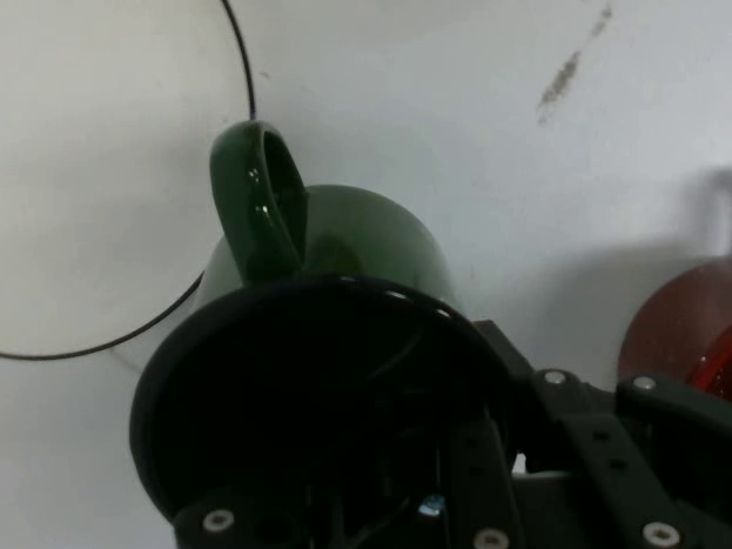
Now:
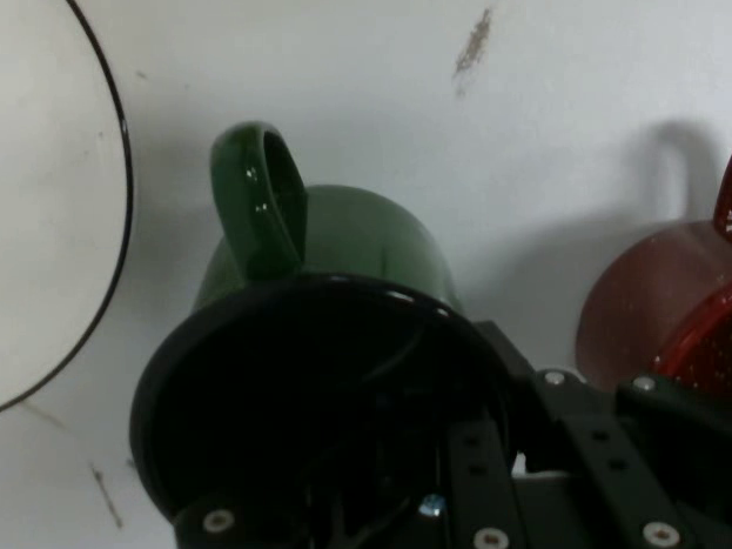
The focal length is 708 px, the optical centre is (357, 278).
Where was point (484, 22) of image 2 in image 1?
[572, 63]
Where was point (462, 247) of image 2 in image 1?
[527, 258]
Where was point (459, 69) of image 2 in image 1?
[545, 101]
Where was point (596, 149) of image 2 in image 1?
[658, 186]
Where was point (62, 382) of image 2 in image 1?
[152, 334]
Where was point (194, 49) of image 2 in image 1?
[315, 57]
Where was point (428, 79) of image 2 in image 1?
[516, 106]
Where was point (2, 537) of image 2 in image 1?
[73, 471]
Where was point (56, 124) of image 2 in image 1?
[187, 106]
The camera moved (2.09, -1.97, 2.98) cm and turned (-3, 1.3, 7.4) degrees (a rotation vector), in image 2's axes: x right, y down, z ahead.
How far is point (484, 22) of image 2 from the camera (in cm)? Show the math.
Same point in image 1: (572, 63)
Lens distortion: small
With the camera's turn undone = (572, 63) rotated by (3, -1.3, -7.4) degrees = (526, -2)
Shift in x = 526 - 484 = 42 px
Pixels from centre = 526 - 357 = 169 px
Depth = (focal length · move right - pixels from centre · move ahead) / shift = (708 · 2.09 - 169 · 2.98) / 42 = (1479.72 - 503.62) / 42 = 976.1 / 42 = 23.2 cm
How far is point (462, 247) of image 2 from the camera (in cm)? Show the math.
Same point in image 1: (527, 258)
Lens distortion: small
With the camera's turn undone = (527, 258) rotated by (3, -1.3, -7.4) degrees = (504, 200)
Shift in y = 200 - 247 = -47 px
Pixels from centre = 200 - 278 = -78 px
Depth = (focal length · move down - pixels from centre · move ahead) / shift = (708 · (-1.97) - (-78) · 2.98) / (-47) = (-1394.76 - (-232.44)) / (-47) = -1162.32 / (-47) = 24.7 cm
